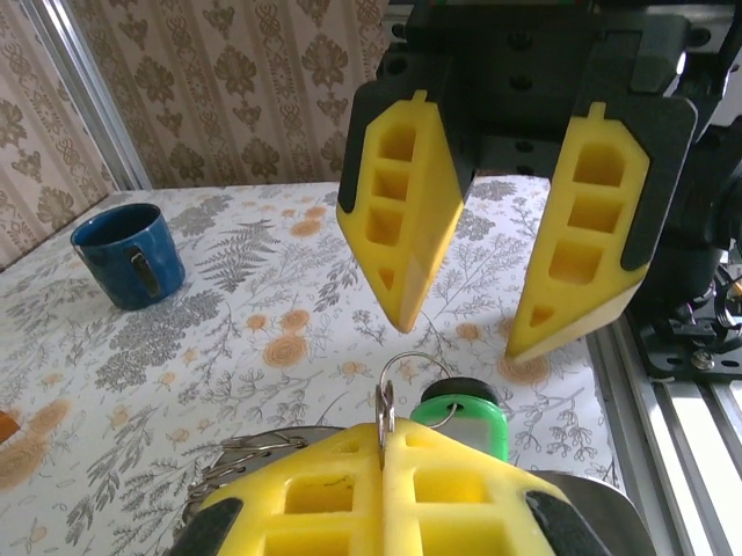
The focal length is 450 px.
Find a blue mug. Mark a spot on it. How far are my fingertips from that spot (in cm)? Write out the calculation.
Where the fingertips would meet: at (383, 443), depth ≈ 9.4 cm
Blue mug: at (124, 243), depth ≈ 43.1 cm
Forward = object depth - fingertip depth = 43.1 - 9.4 = 33.7 cm
Right of the fingertips ≈ -24.2 cm
Down from the fingertips ≈ -6.8 cm
Distance = √(forward² + right² + down²) = √(33.7² + (-24.2)² + (-6.8)²) = 42.0 cm
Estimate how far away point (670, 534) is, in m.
0.248
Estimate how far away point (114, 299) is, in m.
0.478
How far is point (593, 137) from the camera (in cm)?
10.7
